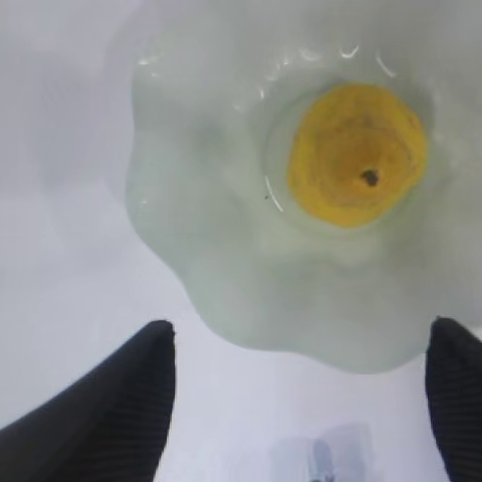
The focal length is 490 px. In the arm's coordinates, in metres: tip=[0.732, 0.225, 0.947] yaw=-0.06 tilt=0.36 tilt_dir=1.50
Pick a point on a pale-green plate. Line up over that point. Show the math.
Pale-green plate: pixel (203, 231)
Spot straight below the gripper: (295, 275)
Gap right in the image ≈ -0.055 m
Gap up in the image ≈ 0.026 m
Image right, in the arm's axes = (cos(yaw), sin(yaw)) = (cos(-0.06), sin(-0.06)) = (0.998, -0.060)
Image up, in the arm's axes = (-sin(yaw), cos(yaw)) = (0.060, 0.998)
Move = gap right × image right + gap up × image up = -0.055 × (0.998, -0.060) + 0.026 × (0.060, 0.998) = (-0.053, 0.029) m
Goal = tip + move = (0.732, 0.225) + (-0.053, 0.029) = (0.679, 0.254) m
Length of the move = √((-0.053)² + 0.029²) = 0.060 m
Lined up to begin with (within 0.02 m)? 0.060 ≥ 0.02, so no
